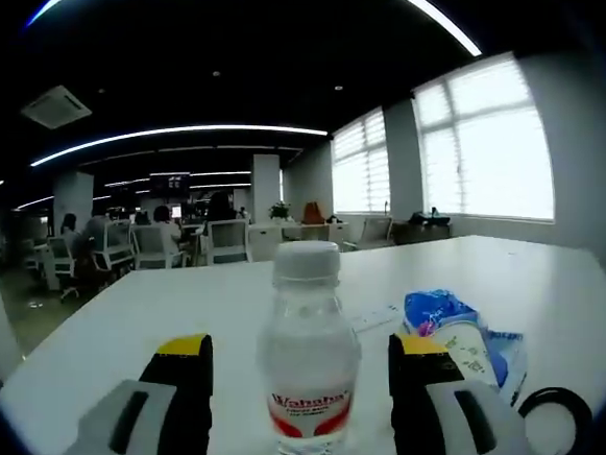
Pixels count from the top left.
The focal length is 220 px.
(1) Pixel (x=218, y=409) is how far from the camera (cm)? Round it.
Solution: about 16cm
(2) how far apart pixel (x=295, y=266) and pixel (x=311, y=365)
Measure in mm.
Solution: about 48mm
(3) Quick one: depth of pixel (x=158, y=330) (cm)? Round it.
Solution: about 31cm
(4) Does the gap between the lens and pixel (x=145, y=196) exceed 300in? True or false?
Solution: false
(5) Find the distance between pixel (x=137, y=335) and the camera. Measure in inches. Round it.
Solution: about 11in
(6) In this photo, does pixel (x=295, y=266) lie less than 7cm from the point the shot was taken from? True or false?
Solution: false
